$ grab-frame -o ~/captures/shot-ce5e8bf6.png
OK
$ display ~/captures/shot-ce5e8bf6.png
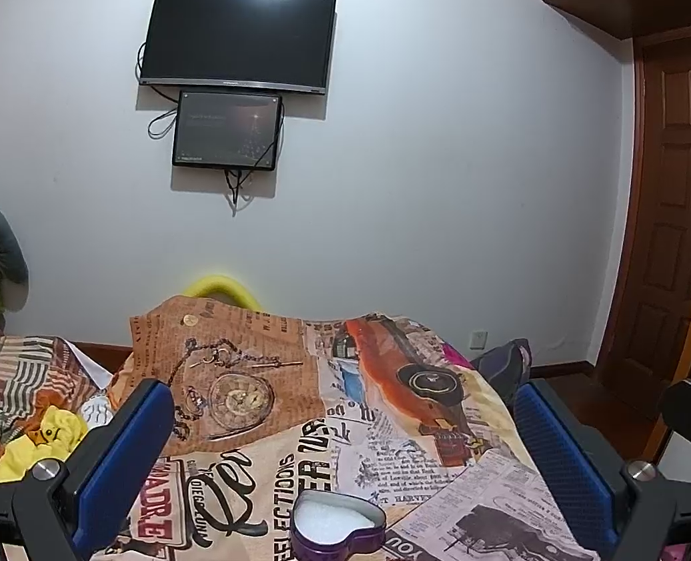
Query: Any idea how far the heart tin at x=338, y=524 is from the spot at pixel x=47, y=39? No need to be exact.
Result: 1.9 meters
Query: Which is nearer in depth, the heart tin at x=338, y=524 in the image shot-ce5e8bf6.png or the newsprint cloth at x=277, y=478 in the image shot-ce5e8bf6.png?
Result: Closer: the heart tin
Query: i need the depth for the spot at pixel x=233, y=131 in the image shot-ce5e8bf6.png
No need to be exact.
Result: Roughly 1.4 meters from the viewpoint.
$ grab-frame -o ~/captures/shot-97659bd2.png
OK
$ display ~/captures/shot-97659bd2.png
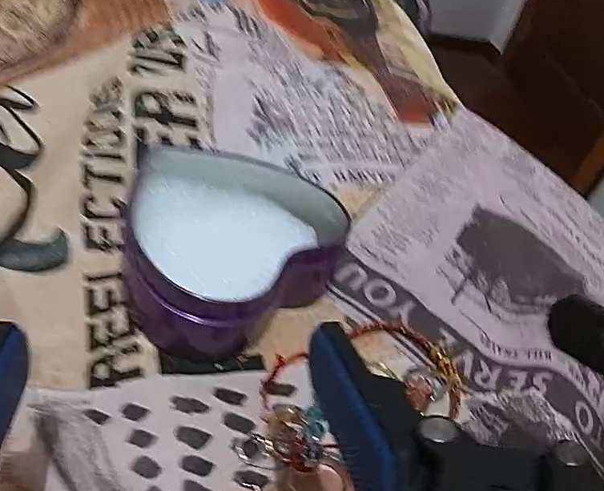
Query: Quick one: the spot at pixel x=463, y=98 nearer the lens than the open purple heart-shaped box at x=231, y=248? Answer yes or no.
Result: no
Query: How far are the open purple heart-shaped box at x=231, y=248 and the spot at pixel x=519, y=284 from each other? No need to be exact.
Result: Straight line: 0.2 meters.
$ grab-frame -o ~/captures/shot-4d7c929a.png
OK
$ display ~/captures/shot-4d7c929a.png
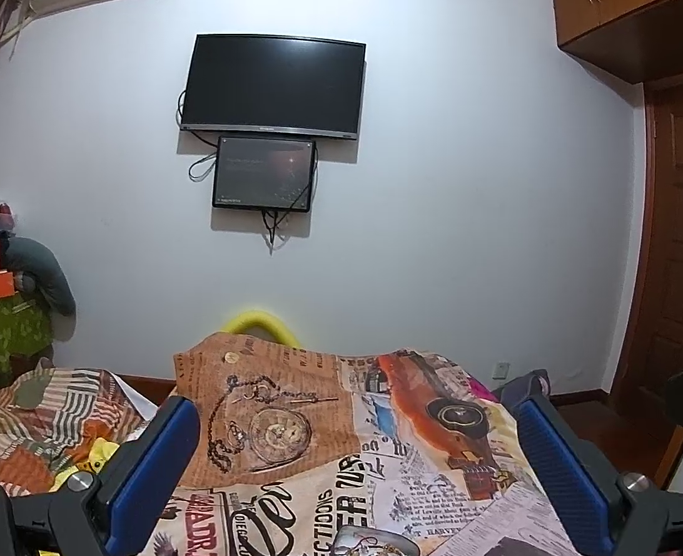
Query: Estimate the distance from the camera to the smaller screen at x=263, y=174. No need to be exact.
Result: Somewhere near 1.4 meters.
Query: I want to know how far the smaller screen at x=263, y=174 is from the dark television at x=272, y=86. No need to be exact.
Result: They're about 0.4 meters apart.
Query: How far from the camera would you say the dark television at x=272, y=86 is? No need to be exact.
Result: Around 1.4 meters.
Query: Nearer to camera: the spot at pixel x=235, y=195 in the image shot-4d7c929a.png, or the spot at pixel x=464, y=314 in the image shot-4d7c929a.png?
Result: The spot at pixel x=235, y=195 in the image shot-4d7c929a.png, it seems.
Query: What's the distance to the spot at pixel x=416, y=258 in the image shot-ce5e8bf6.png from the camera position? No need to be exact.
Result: Its depth is about 1.8 meters.
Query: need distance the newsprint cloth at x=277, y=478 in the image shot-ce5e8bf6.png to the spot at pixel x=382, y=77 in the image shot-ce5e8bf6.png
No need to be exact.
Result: Straight line: 1.5 meters.
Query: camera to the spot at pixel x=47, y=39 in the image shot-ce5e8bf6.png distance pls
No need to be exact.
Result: I'd estimate 1.2 meters.
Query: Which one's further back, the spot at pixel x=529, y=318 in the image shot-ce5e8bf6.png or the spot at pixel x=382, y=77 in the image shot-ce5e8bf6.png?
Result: The spot at pixel x=529, y=318 in the image shot-ce5e8bf6.png, by depth.
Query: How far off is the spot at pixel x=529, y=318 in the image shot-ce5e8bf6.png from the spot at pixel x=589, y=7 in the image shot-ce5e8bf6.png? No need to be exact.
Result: Best guess: 1.7 meters.
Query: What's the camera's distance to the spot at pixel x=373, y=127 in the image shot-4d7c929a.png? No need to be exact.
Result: The depth is 1.5 meters.
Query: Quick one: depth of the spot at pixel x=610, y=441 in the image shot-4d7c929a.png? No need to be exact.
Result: About 1.5 meters.
